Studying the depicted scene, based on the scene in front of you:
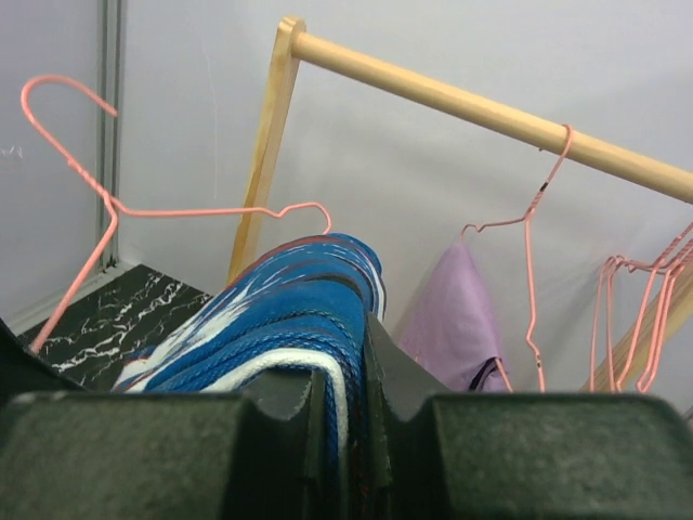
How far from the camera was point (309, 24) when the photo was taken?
2.132ft

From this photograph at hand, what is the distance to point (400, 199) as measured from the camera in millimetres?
728

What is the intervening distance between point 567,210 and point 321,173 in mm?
410

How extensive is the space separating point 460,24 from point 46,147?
2.281ft

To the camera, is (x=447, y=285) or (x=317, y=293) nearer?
(x=317, y=293)

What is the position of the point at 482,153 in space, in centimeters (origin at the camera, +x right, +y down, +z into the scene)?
(20.5, -17.4, 66.0)

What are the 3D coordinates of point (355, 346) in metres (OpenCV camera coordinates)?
(0.001, 0.021, 0.109)

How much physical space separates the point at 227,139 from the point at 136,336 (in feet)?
1.312

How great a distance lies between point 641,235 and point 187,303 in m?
0.840

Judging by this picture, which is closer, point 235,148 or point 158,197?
point 235,148

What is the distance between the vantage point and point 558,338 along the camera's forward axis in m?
0.760

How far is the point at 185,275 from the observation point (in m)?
0.942

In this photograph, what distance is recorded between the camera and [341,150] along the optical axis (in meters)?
0.719

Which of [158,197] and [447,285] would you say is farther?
[158,197]

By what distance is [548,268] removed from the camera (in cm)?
71.0

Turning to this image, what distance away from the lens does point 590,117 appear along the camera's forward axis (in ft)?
1.970

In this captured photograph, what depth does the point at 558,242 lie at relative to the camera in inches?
27.08

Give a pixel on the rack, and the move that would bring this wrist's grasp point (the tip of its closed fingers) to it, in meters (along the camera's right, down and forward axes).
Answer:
(433, 98), offset (0.090, -0.196, 0.299)
